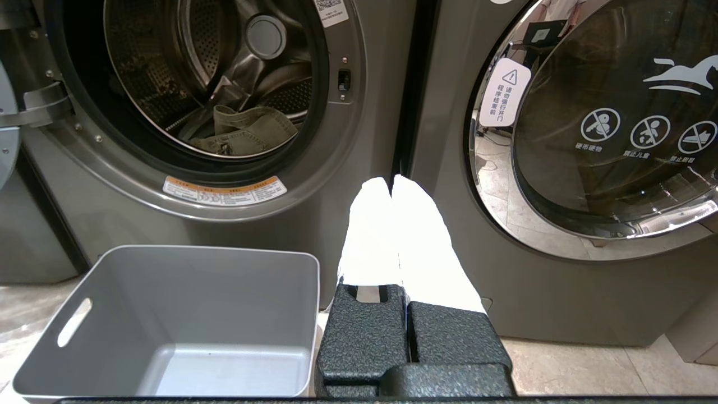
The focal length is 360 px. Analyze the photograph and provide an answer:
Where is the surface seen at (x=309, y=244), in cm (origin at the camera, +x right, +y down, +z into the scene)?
(-11.2, 9.1, 78.4)

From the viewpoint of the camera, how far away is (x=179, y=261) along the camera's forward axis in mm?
673

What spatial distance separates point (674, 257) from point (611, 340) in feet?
0.94

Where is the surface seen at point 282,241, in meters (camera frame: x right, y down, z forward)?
(-0.169, 0.085, 0.778)

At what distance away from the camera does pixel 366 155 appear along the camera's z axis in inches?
25.95

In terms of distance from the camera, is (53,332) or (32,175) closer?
(53,332)

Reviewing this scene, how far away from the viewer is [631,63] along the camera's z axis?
20.28 inches

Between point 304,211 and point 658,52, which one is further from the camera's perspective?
point 304,211

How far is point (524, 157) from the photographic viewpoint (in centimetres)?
60.4

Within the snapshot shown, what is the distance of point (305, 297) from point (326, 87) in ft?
1.34

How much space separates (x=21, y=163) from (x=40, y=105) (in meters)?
0.17

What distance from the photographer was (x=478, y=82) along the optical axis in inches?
21.39

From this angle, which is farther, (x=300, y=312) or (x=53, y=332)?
(x=300, y=312)

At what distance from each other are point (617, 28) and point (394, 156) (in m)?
0.38

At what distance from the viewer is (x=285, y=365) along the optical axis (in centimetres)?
81.0

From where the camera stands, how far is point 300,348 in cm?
82.9

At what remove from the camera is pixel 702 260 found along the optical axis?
73.0 centimetres

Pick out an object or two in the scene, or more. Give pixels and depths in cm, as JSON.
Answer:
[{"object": "pale green-grey clothes", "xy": [247, 130], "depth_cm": 80.2}, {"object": "grey laundry basket", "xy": [185, 280], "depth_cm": 70.1}]
